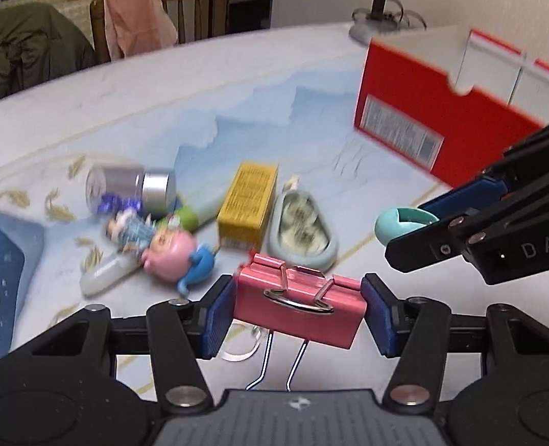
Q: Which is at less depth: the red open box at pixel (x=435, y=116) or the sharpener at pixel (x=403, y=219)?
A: The sharpener.
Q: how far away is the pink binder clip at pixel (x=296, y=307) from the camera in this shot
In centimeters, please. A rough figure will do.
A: Approximately 14 cm.
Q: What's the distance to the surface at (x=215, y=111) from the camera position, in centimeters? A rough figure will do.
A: Approximately 43 cm.
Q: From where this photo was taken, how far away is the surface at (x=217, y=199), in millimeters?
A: Approximately 304 mm.
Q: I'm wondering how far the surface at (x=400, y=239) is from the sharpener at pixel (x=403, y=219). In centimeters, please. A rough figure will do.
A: Approximately 3 cm.
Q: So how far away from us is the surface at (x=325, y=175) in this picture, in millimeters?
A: Approximately 358 mm.
